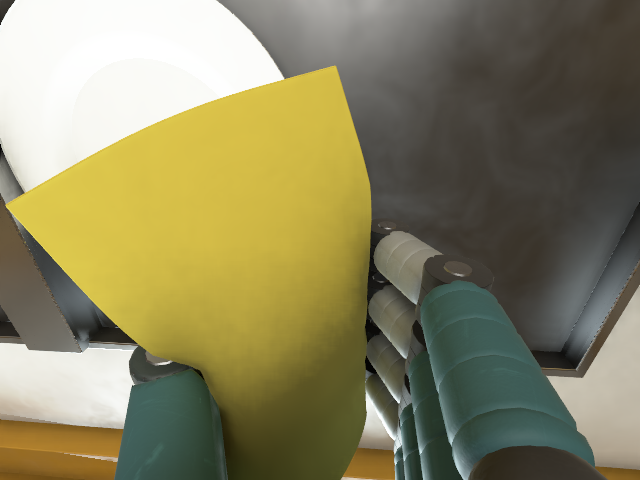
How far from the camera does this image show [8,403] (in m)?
0.467

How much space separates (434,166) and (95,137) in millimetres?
289

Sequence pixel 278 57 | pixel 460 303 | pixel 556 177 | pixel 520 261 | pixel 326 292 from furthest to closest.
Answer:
pixel 520 261
pixel 556 177
pixel 278 57
pixel 326 292
pixel 460 303

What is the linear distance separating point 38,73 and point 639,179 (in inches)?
18.80

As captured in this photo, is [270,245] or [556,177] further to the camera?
[556,177]

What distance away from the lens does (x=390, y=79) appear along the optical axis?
215 mm

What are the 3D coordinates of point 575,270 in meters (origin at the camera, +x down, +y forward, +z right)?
(0.029, 0.275, 0.244)

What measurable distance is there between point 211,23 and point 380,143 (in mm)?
146

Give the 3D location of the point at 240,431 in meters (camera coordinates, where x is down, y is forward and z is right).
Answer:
(0.055, 0.082, -0.023)

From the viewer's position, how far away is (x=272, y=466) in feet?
0.277

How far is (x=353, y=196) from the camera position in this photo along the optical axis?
8.6 centimetres

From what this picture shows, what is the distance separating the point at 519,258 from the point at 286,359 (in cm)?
27.8

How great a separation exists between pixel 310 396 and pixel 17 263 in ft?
1.130

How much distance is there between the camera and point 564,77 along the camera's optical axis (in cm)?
20.7

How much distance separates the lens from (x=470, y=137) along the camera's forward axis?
22.9 cm

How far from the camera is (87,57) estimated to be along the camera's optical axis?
0.699 feet

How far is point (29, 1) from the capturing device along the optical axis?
19.4 cm

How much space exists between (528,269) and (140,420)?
32.1 centimetres

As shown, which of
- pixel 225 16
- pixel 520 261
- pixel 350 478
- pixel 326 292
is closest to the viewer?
pixel 326 292

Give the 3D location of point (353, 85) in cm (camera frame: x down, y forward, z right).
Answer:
(-11.7, 21.8, 2.5)

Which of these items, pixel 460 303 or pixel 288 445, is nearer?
pixel 460 303

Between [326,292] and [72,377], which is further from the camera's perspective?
[72,377]

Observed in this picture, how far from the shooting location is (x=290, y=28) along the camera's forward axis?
20.5cm
